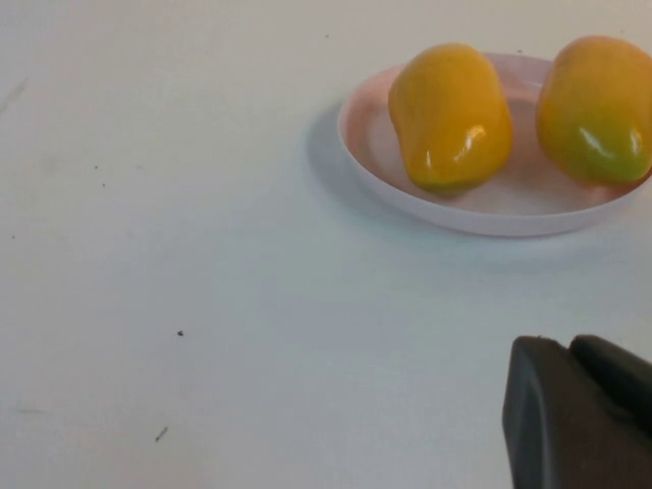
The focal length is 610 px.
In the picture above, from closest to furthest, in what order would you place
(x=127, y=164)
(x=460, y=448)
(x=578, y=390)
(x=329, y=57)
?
(x=578, y=390) < (x=460, y=448) < (x=127, y=164) < (x=329, y=57)

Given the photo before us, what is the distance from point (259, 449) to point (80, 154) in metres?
0.250

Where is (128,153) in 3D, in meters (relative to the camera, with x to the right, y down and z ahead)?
(-0.125, -0.064, 0.399)

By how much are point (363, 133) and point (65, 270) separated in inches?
7.50

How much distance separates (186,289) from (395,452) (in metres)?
0.132

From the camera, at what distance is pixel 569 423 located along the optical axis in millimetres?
80

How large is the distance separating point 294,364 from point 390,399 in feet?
0.147

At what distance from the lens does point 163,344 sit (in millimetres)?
281

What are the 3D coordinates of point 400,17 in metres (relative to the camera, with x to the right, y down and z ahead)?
(0.067, -0.201, 0.530)

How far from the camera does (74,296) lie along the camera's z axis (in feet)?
1.006

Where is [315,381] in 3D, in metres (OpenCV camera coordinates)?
(-0.003, 0.055, 0.262)

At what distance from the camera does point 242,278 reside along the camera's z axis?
1.015ft

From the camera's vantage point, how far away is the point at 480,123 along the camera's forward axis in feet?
1.006

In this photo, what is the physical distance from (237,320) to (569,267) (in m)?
0.164

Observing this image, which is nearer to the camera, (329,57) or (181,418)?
(181,418)

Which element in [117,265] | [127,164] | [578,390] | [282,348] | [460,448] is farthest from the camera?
[127,164]

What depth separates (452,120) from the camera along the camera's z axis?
30.6 centimetres

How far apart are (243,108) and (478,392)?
10.52 inches

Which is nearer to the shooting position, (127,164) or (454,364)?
(454,364)

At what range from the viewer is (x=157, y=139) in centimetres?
41.0

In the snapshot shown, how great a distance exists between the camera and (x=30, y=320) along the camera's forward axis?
297mm

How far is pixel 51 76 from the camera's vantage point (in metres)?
0.483

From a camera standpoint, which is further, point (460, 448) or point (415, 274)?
point (415, 274)
